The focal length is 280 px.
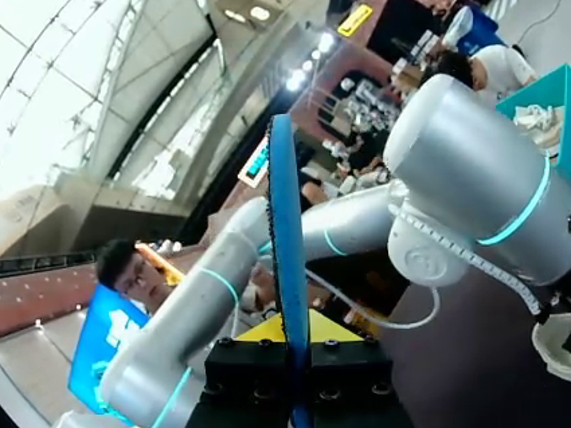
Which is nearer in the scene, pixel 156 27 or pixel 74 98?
pixel 74 98

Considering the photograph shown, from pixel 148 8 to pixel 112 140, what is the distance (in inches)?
100.49

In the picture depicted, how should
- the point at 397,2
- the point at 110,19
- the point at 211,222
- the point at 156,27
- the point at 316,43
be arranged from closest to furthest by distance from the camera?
1. the point at 110,19
2. the point at 156,27
3. the point at 397,2
4. the point at 316,43
5. the point at 211,222

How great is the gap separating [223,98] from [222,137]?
0.977m

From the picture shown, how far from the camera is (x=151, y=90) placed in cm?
484.8

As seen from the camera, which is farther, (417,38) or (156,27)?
(417,38)

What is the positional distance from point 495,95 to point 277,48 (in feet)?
19.152

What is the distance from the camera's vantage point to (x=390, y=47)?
525.4 cm

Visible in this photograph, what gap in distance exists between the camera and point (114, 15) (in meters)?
3.016

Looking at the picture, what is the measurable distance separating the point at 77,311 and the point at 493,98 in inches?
176.73

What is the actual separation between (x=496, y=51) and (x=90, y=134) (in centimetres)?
553.1

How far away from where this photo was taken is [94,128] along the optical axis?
13.268ft

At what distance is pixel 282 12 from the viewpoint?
5435 millimetres

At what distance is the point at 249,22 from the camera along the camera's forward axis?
540.3 centimetres

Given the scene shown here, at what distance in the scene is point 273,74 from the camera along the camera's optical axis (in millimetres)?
6425

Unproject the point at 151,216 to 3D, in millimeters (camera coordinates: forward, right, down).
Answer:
(6508, -3350, 79)

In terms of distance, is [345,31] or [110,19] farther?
[345,31]

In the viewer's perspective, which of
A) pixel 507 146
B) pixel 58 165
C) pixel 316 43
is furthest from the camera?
pixel 316 43

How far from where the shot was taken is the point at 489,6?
11.564 ft

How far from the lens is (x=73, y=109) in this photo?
133.76 inches

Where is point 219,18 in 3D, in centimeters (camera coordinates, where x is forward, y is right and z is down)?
(534.4, -160.5, -456.0)

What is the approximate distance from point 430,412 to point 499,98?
4.995 ft

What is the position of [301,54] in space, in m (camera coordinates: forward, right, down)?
(6.119, 0.354, -3.892)
